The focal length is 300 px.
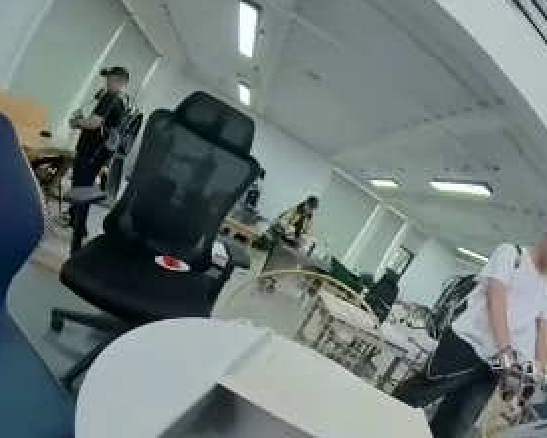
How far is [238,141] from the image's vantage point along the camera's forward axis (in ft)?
4.534

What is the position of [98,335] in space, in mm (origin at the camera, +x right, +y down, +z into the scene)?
(-827, 480, 1261)

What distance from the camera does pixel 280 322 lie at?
3272mm

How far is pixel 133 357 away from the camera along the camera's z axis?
33.0 cm

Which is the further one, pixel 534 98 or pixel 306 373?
pixel 534 98

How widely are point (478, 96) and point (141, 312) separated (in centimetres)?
292.5

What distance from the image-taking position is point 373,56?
2836 millimetres

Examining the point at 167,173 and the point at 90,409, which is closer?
the point at 90,409

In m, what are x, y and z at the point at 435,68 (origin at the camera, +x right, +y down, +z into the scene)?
(1.315, -1.403, 2.396)

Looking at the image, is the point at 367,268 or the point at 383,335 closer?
the point at 383,335

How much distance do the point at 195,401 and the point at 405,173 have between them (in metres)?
5.054

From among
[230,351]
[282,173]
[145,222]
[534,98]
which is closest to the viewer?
[230,351]

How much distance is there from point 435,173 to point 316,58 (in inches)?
91.21

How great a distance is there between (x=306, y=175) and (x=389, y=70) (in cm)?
310.4

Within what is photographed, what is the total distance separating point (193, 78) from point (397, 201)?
4.209m

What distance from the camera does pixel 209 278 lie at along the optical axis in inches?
51.90

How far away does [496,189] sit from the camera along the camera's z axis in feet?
11.058

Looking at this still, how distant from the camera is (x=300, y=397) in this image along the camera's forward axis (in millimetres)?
264

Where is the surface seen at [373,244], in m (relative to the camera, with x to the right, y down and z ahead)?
(1.721, 0.401, 5.034)

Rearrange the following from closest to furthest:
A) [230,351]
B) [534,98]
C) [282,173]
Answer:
[230,351]
[534,98]
[282,173]

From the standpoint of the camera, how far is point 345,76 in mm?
3507

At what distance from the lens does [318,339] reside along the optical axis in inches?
73.10

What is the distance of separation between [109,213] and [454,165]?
13.040 ft
